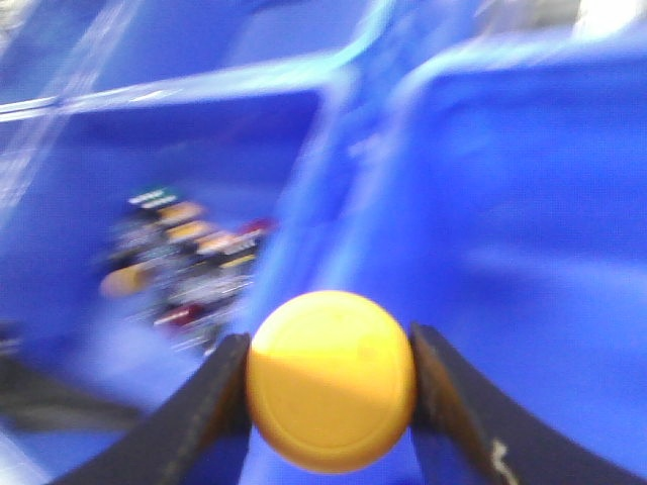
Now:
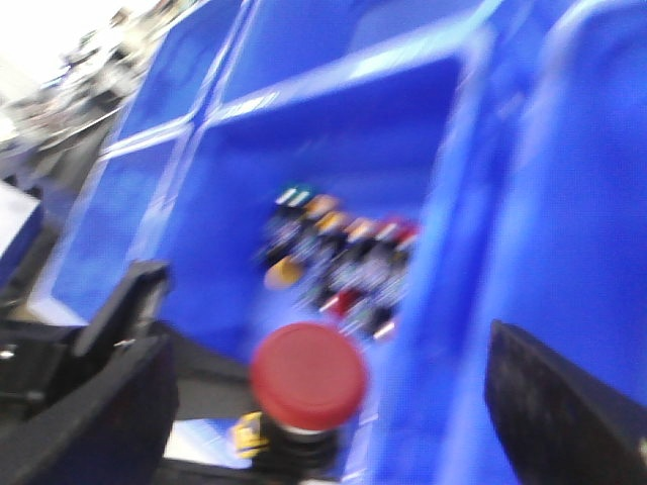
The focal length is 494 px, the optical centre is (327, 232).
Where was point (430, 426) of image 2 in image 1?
hidden
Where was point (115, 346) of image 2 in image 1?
out of view
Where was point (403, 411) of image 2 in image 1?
hidden
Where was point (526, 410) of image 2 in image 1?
on the gripper
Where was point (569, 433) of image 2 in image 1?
on the gripper
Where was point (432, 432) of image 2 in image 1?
hidden
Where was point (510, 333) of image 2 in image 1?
on the gripper
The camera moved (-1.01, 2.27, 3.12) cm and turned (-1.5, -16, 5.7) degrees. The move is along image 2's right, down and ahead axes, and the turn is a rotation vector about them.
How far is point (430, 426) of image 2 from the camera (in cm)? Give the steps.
Same point in image 1: hidden, so can't triangulate
Depth by eye ≈ 27.0 cm
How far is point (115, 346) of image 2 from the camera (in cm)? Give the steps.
Same point in image 1: out of view, so can't triangulate
Depth by eye ≈ 19.5 cm
